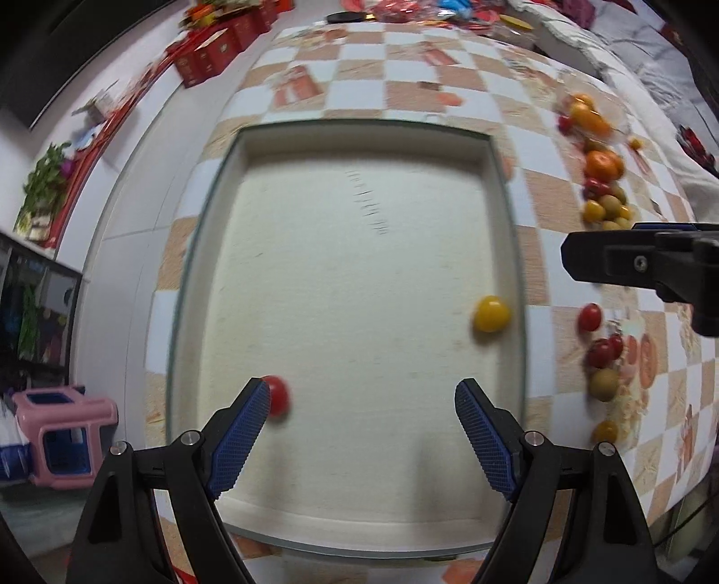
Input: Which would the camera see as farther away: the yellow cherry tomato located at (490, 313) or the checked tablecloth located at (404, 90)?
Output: the checked tablecloth
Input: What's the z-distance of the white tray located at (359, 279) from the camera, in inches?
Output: 7.1 in
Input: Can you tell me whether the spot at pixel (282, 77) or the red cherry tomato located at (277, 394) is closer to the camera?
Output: the red cherry tomato located at (277, 394)
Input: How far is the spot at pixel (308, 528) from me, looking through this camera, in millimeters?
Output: 132 mm
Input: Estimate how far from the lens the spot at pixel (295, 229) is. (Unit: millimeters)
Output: 190 mm
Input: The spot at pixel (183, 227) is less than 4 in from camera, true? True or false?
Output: false
